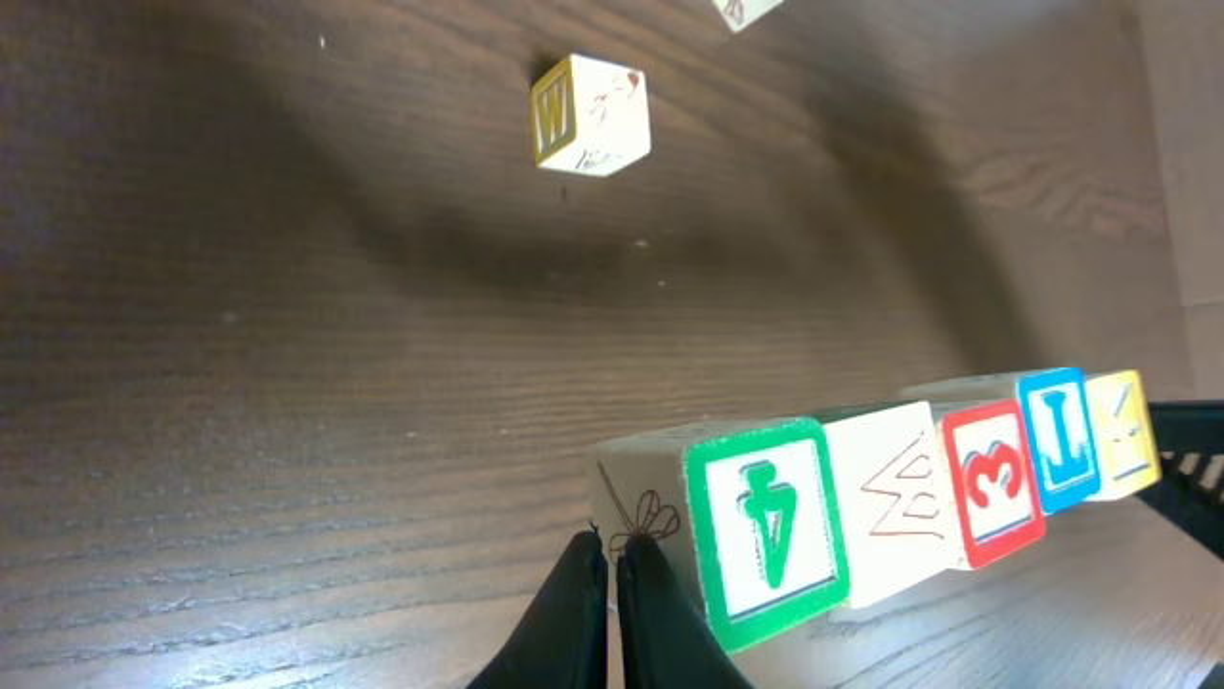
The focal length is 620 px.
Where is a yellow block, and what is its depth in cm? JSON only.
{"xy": [1115, 389], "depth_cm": 15.7}
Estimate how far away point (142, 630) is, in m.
0.15
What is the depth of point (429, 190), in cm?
20.3
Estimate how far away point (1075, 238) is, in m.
0.55
